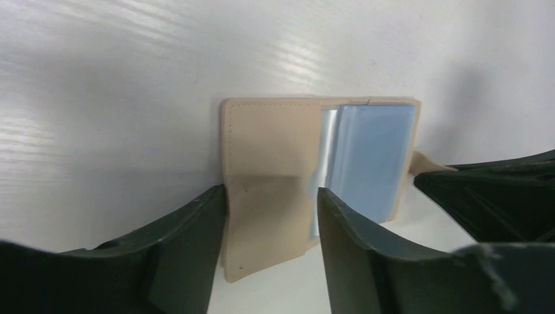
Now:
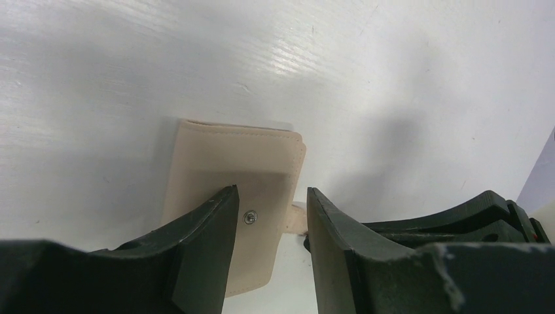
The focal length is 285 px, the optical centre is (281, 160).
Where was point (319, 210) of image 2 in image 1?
on the gripper
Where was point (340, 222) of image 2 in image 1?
on the gripper
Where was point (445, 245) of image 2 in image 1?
on the gripper
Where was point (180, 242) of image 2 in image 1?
on the gripper
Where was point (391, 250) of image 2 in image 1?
on the gripper
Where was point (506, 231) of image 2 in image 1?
out of view
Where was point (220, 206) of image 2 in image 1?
on the gripper
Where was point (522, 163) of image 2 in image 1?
out of view
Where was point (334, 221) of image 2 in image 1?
on the gripper
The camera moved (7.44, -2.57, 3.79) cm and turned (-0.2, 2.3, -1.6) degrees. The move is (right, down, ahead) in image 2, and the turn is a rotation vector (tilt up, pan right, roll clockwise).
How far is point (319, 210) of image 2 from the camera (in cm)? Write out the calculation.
Match in image 1: it moves with the camera, so can't triangulate
Depth by eye ≈ 10.8 cm
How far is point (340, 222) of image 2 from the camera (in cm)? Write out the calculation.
Match in image 1: it moves with the camera, so can't triangulate
Depth by eye ≈ 9.5 cm
